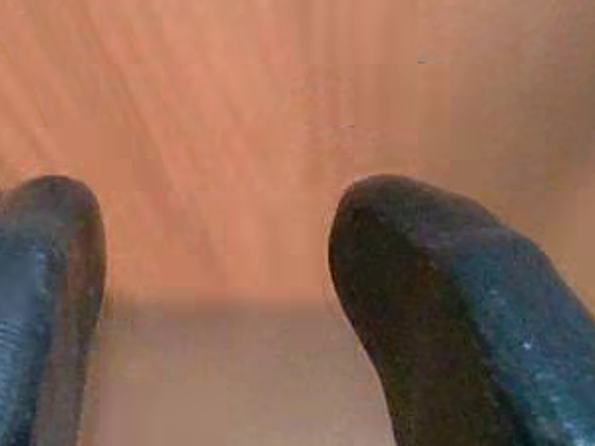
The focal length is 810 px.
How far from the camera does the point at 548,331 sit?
0.067m

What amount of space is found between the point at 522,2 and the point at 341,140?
0.411 feet

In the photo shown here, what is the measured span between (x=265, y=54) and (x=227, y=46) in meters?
0.016

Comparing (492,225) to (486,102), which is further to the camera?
(486,102)

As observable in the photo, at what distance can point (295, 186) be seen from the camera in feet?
1.475

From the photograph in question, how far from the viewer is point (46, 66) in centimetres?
34.8

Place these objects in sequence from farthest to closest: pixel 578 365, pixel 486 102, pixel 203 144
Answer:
pixel 203 144
pixel 486 102
pixel 578 365

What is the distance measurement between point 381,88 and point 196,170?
0.132 m

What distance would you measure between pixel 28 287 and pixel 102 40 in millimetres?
278

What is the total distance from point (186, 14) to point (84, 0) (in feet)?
0.131

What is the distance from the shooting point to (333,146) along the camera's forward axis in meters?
0.401

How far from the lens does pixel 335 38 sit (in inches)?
12.44

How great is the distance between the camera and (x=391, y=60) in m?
0.328

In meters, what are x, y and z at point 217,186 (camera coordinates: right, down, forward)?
(-0.046, -0.021, 0.456)

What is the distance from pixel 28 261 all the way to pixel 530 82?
0.980ft

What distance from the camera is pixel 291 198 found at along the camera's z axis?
46.8 cm

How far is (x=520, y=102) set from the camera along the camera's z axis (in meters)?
0.352

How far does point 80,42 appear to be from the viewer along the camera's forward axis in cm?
32.7

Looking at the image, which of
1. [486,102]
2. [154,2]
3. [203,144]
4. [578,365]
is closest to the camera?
[578,365]

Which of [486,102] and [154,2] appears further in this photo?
[486,102]

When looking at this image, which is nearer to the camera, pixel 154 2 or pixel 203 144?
pixel 154 2

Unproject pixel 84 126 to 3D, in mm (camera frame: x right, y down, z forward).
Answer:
(-108, -49, 400)

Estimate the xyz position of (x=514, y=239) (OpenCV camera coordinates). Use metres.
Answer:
(0.019, 0.001, 0.076)
